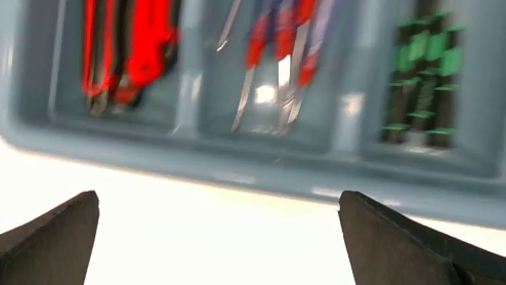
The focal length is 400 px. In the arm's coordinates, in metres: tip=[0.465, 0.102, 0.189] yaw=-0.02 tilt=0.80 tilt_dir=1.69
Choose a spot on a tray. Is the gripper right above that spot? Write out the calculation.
Tray: pixel (487, 181)
Spot straight below the gripper: (241, 167)
Error right in the image ~ 0.165 m
Error up in the image ~ -0.014 m
Image right, in the arm's axes = (cos(yaw), sin(yaw)) = (cos(-0.02), sin(-0.02)) = (1.000, -0.020)
Image up, in the arm's axes = (-sin(yaw), cos(yaw)) = (0.020, 1.000)
Move = error right * image right + error up * image up = 0.165 * (1.000, -0.020) + (-0.014) * (0.020, 1.000) = (0.165, -0.017) m
Goal = tip + move = (0.465, 0.102) + (0.165, -0.017) = (0.630, 0.085) m
Length of the move = sqrt(0.165**2 + (-0.017)**2) = 0.166 m
Lined up (within 0.02 m)? 0.166 >= 0.02, so no
